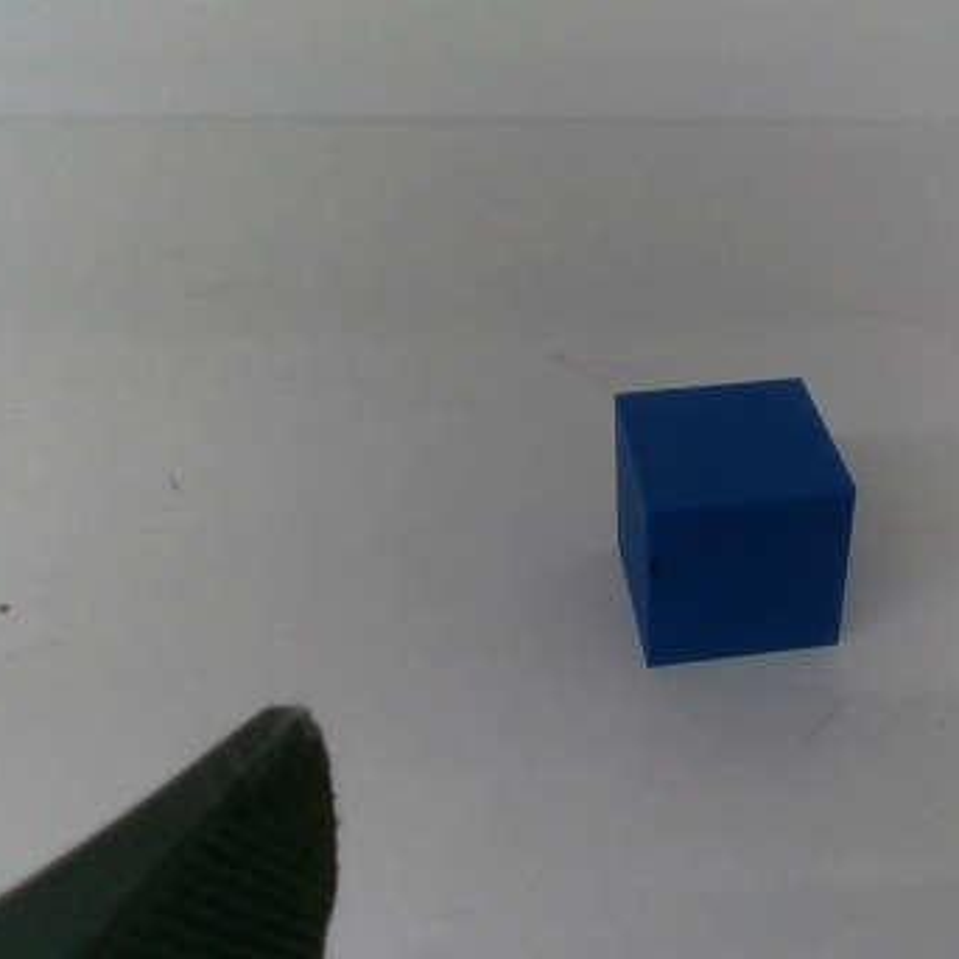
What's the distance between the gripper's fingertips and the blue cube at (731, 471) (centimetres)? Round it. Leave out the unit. 18
